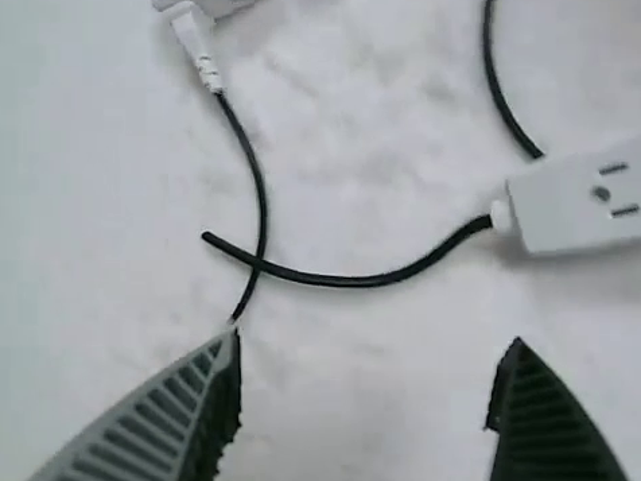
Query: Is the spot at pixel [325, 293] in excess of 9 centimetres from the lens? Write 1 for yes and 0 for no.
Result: 1
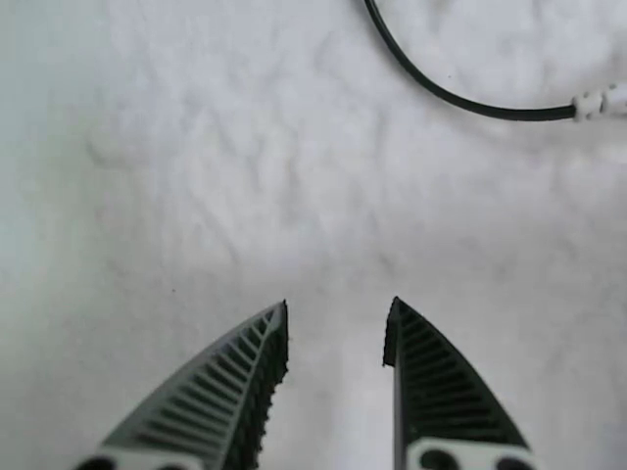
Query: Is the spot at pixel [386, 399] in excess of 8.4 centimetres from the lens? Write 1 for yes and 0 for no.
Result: 1
